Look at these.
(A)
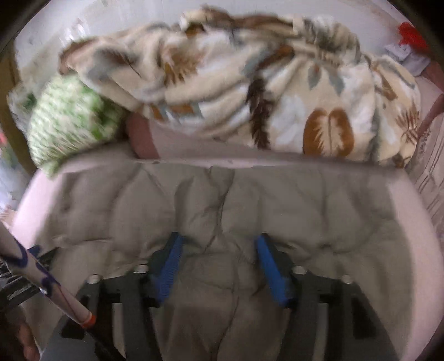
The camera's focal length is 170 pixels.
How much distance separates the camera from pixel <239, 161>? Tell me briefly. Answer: Somewhere near 35.9 centimetres.
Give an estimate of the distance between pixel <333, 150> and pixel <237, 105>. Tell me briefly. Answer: That's roughly 20.5 centimetres.
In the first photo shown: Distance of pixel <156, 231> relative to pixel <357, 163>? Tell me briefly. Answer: Roughly 41.2 centimetres in a straight line.
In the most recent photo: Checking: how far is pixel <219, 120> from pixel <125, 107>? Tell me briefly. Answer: 18.5 centimetres
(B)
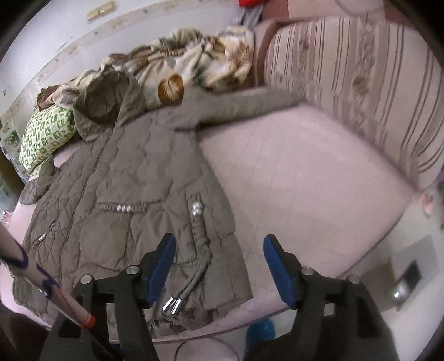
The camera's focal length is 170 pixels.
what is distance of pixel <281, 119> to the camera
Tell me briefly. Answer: I'd estimate 40.5 centimetres.
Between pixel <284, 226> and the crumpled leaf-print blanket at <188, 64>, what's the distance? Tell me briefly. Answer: Around 67.6 centimetres, point to point.
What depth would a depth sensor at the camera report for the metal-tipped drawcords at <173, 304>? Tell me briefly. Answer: Roughly 12.3 centimetres.
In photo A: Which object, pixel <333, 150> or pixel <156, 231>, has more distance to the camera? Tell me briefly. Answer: My answer is pixel <333, 150>.
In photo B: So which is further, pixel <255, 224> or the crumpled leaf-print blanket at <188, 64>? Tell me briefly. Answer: the crumpled leaf-print blanket at <188, 64>
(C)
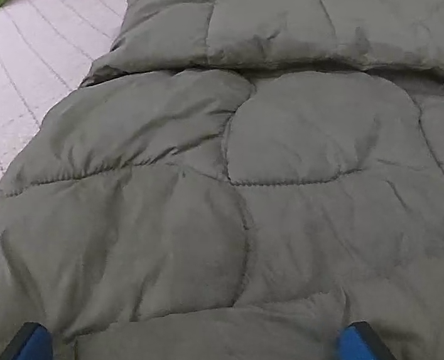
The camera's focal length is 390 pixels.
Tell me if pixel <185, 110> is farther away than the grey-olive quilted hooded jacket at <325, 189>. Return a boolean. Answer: True
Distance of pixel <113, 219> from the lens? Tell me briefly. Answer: I'd estimate 13.2 centimetres.
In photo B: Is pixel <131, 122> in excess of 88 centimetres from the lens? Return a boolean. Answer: False
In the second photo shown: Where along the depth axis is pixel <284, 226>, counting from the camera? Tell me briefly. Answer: Looks like 20.6 centimetres.
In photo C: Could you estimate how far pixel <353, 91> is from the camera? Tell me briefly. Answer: Maybe 19.7 centimetres.
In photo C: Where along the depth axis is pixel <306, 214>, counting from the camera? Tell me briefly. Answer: The camera is 13.2 centimetres from pixel <306, 214>.
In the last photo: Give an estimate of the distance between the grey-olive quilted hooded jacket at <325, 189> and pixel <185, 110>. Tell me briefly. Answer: Looks like 7.6 centimetres.
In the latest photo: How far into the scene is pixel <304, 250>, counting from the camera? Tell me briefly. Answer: 12.0 centimetres from the camera.
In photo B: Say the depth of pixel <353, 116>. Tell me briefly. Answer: 30.3 centimetres or so.
